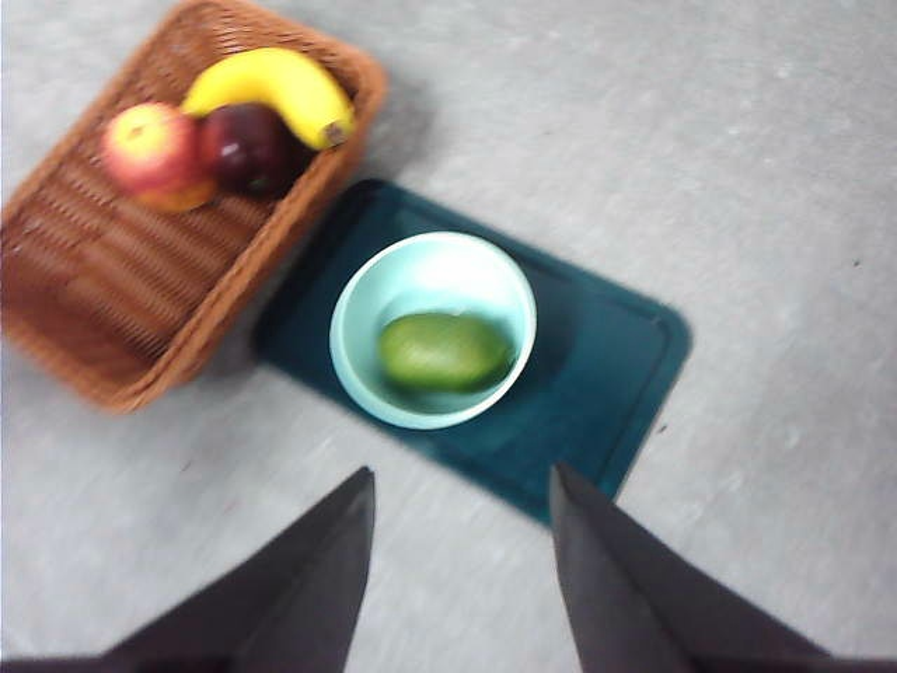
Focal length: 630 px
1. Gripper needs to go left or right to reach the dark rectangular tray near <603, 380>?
Right.
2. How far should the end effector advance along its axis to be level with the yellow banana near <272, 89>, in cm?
Approx. 35cm.
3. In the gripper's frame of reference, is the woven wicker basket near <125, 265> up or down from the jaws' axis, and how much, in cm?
5cm down.
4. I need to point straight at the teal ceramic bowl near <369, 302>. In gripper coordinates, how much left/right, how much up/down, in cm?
6cm left / 5cm down.
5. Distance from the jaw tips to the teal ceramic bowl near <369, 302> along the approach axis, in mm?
Approx. 273mm.
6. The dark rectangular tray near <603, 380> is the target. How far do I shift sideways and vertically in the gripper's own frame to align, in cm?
9cm right / 10cm down.
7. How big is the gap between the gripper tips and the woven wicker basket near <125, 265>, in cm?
Approx. 44cm.
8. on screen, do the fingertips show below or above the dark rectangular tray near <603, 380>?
Below.
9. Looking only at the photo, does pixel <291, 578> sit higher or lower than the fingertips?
Lower.
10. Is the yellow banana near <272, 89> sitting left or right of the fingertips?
Left.
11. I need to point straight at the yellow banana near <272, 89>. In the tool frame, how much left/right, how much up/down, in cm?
13cm left / 7cm up.
